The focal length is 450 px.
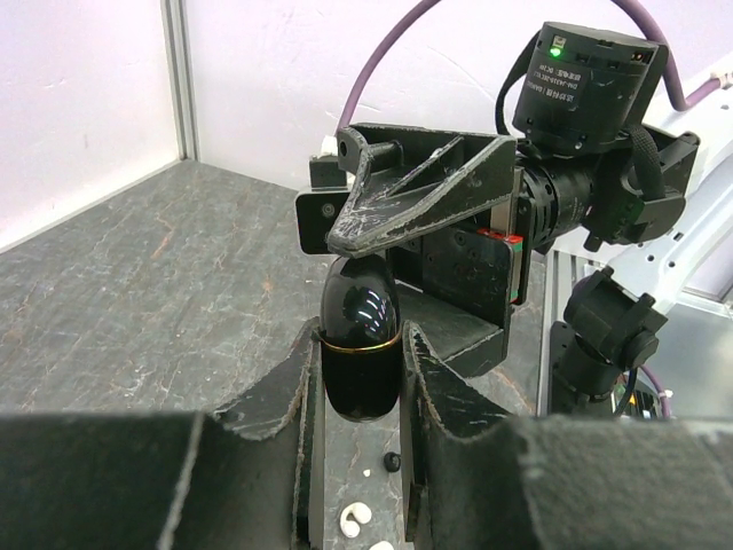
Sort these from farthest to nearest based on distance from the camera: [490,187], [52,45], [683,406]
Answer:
[52,45] > [683,406] > [490,187]

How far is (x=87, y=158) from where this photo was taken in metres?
0.71

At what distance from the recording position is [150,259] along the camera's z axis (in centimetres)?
61.9

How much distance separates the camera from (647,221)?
27.0 centimetres

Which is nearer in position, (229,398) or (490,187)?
(490,187)

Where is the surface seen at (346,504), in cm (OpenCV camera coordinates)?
(-2.3, 19.9, 39.0)

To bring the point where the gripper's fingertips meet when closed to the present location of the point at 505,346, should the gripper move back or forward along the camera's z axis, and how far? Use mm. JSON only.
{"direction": "forward", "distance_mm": 54}

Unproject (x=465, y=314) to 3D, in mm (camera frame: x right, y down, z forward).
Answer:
(43, 17, 207)

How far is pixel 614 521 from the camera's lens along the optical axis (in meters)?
0.03

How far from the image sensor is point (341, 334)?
0.12 m

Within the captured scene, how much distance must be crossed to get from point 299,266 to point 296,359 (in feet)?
1.79

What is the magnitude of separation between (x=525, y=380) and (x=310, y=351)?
0.47 m

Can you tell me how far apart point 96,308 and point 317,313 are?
26.4 cm

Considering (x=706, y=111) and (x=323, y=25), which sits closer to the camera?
(x=706, y=111)

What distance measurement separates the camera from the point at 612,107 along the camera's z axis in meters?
0.22

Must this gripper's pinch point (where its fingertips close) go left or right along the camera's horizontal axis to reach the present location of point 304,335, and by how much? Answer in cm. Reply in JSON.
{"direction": "left", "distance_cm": 1.9}

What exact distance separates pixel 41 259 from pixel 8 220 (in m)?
0.09

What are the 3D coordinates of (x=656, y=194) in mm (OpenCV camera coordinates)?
(165, -48, 259)

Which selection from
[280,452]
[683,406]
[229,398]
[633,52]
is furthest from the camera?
[683,406]

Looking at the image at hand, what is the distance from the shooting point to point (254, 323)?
549mm

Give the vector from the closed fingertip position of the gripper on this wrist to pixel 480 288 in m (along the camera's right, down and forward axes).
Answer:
(0.049, -0.014, 0.051)

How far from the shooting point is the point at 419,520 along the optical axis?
0.09 metres

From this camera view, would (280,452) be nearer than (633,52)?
Yes

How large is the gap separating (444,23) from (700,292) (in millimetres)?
593

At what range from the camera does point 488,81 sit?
0.67 m

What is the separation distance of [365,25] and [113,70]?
40.4 cm

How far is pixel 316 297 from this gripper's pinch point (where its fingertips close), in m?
0.46
